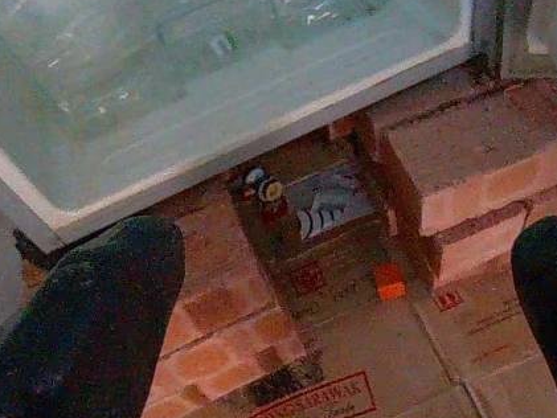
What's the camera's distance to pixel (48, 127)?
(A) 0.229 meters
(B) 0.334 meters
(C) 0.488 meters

(C) 0.488 meters

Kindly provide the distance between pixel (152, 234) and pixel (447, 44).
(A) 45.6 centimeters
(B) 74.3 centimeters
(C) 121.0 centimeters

(A) 45.6 centimeters

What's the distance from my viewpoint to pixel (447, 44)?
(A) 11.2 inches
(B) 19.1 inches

(B) 19.1 inches

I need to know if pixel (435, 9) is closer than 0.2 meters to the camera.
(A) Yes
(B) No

(B) No

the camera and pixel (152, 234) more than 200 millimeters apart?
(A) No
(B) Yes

(A) No

